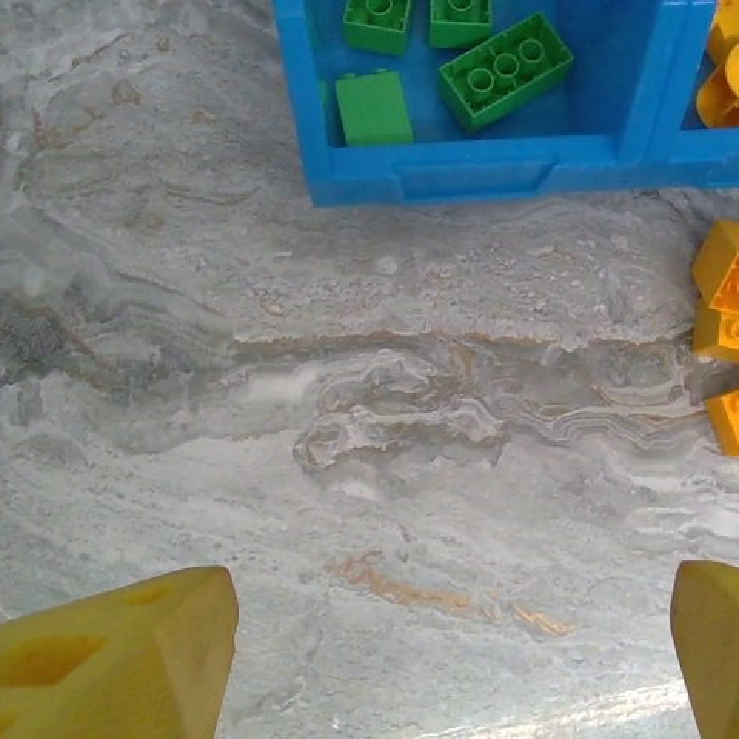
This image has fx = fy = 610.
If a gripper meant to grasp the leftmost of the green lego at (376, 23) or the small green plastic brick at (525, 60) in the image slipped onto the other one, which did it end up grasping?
the small green plastic brick
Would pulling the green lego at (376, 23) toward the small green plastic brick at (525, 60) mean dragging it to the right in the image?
yes
